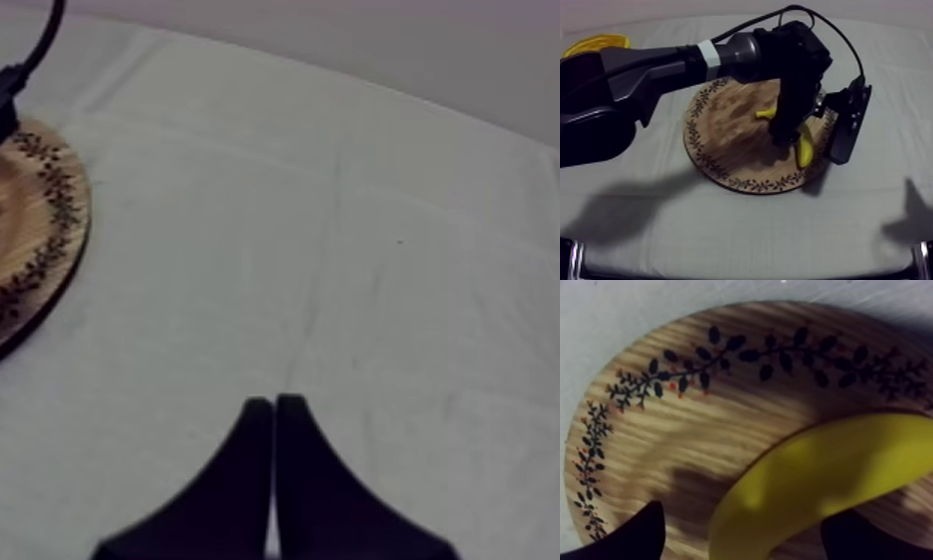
- Does the spot at (x=815, y=459) lie farther from the camera than the round wooden board seen at (x=674, y=447)?
- no
- The spot at (x=854, y=313) — depth?
- I'd say 106mm.
- Which would the camera see as farther away: the spot at (x=659, y=386) or the spot at (x=925, y=460)?
- The spot at (x=659, y=386) is the more distant one.
- I'm wondering how far the spot at (x=924, y=353) is from the round wooden board seen at (x=674, y=447).
- About 134mm.
- Measure the straight-line distance from the spot at (x=925, y=460) to the spot at (x=709, y=333).
- About 114mm.
- Need depth of the spot at (x=601, y=350) from the camera.
- It's roughly 156mm from the lens.
- Compute the depth of the spot at (x=709, y=333) in camera coordinates.
- I'd estimate 126mm.
- Give me the depth of the spot at (x=924, y=353).
- Around 102mm.
